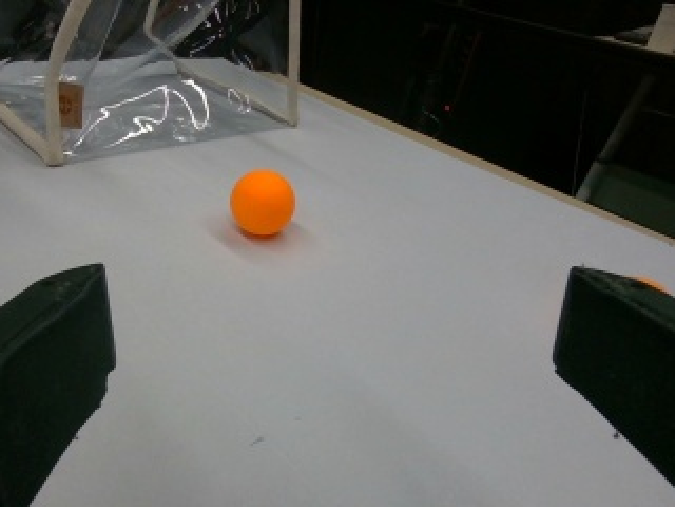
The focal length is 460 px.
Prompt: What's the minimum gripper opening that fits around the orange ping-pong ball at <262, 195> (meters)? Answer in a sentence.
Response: The real-world width of the orange ping-pong ball at <262, 195> is close to 0.038 m.

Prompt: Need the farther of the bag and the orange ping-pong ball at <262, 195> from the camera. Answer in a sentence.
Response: Of the bag and the orange ping-pong ball at <262, 195>, the more remote from the camera is the bag.

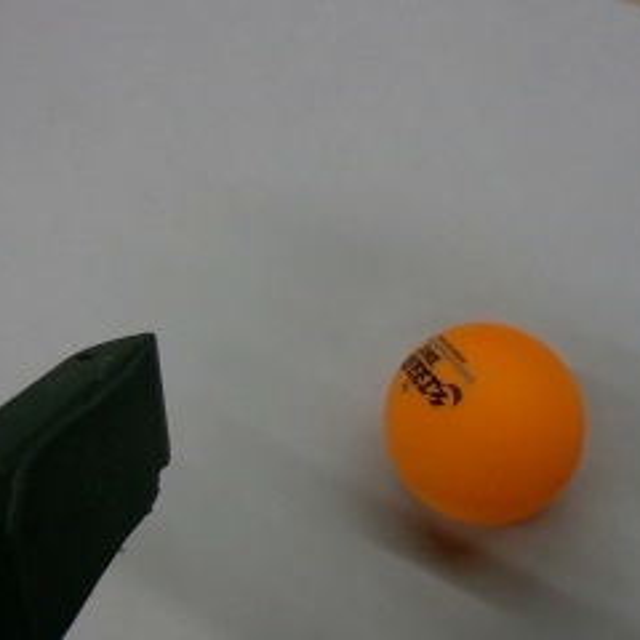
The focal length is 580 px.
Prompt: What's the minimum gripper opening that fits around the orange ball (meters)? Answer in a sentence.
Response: The real-world width of the orange ball is close to 0.037 m.

